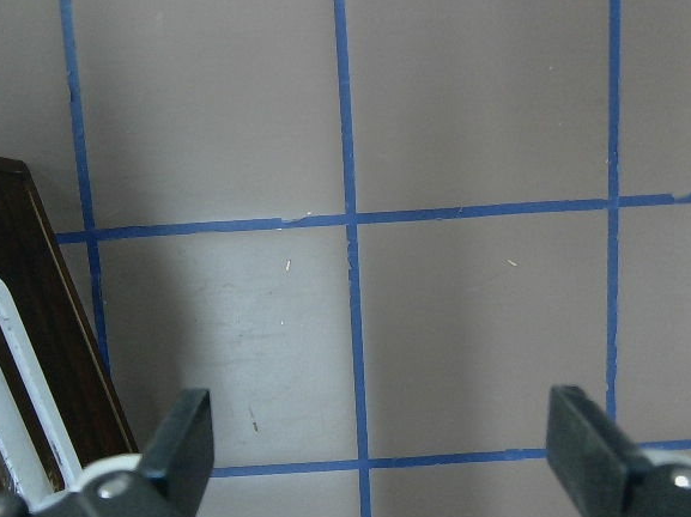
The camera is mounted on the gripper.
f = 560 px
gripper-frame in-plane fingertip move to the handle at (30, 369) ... Left by 21 centimetres; down by 7 centimetres.
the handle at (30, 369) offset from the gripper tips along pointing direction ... 18 centimetres.
